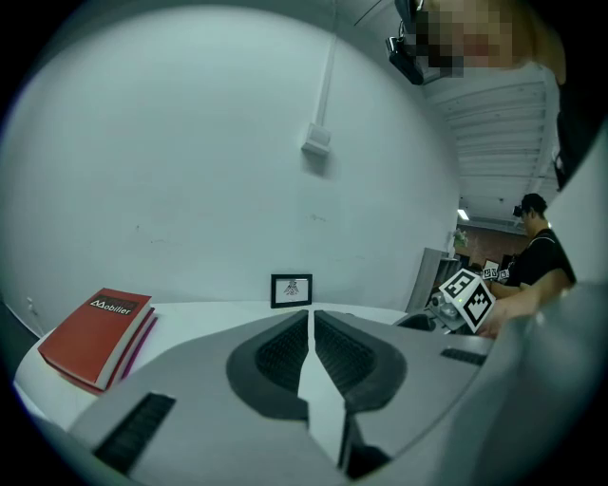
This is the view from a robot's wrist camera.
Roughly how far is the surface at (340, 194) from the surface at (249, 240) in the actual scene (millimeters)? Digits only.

368

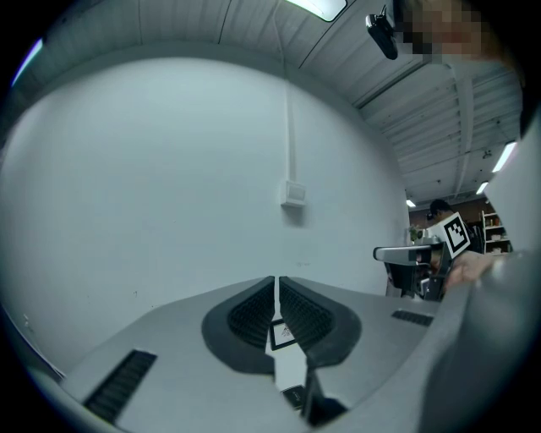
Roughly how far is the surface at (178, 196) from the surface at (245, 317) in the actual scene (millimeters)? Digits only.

402

